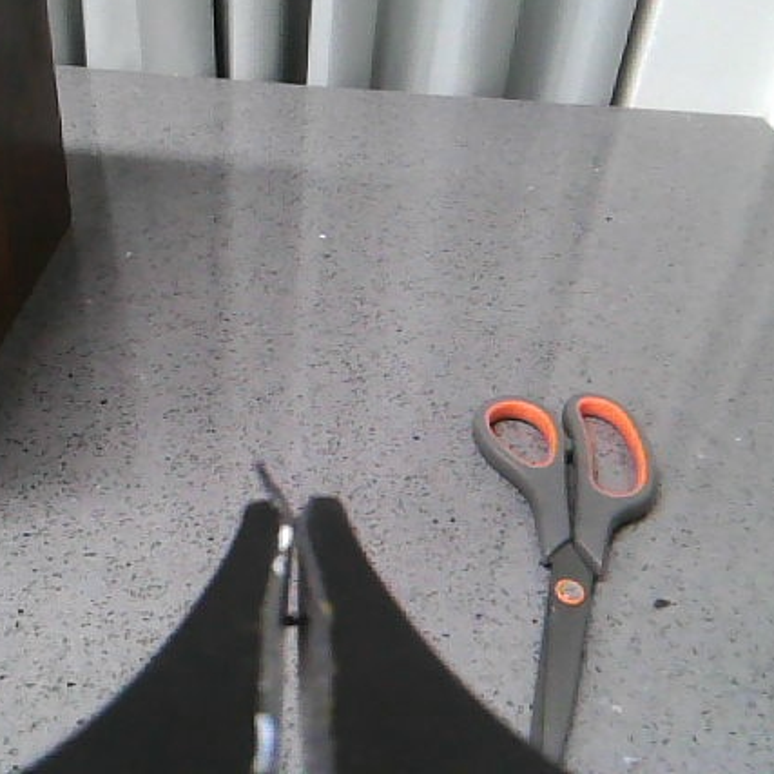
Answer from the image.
Q1. Along the approach vector, what's the offset from the TCP to the scissors at <580, 510>?
A1. 8.5 inches forward.

Q2. What lateral offset do the fingertips have to make up to be aligned with the scissors at <580, 510>?
A2. Close to 4.6 inches right.

